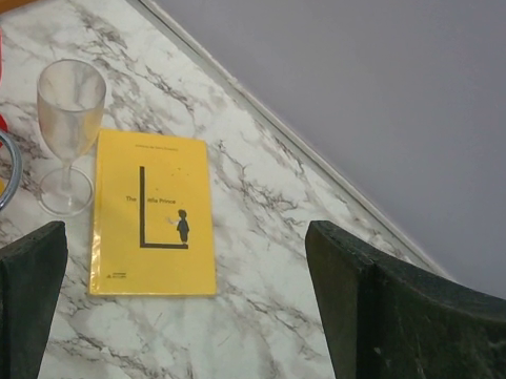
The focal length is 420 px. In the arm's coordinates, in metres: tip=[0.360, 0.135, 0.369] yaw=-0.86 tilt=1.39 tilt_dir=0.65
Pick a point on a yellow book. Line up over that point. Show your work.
Yellow book: pixel (152, 227)
Going straight down, the gripper lands at: (93, 346)
Offset right in the image ≈ 0.053 m
Offset up in the image ≈ 0.137 m
Image right, in the arm's axes = (cos(yaw), sin(yaw)) = (cos(-0.86), sin(-0.86)) = (0.652, -0.758)
Image up, in the arm's axes = (-sin(yaw), cos(yaw)) = (0.758, 0.652)
Move = offset right · image right + offset up · image up = 0.053 · (0.652, -0.758) + 0.137 · (0.758, 0.652) = (0.138, 0.049) m
Goal = tip + move = (0.360, 0.135) + (0.138, 0.049) = (0.498, 0.184) m
Distance to move = √(0.138² + 0.049²) = 0.146 m
Lined up before moving (within 0.02 m)? 0.146 ≥ 0.02, so no
